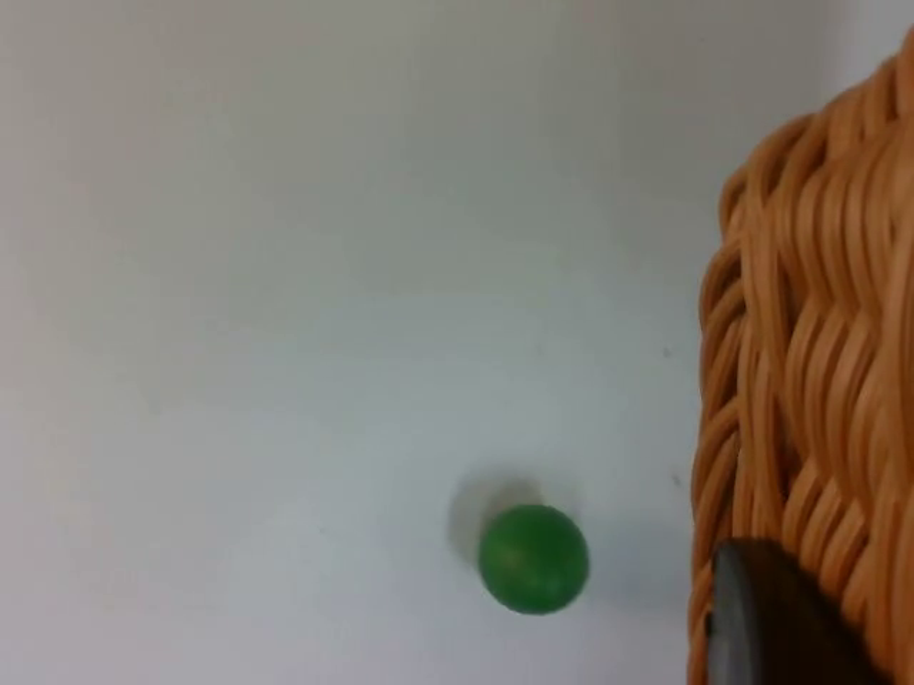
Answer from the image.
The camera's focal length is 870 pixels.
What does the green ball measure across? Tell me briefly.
Close to 44 mm.
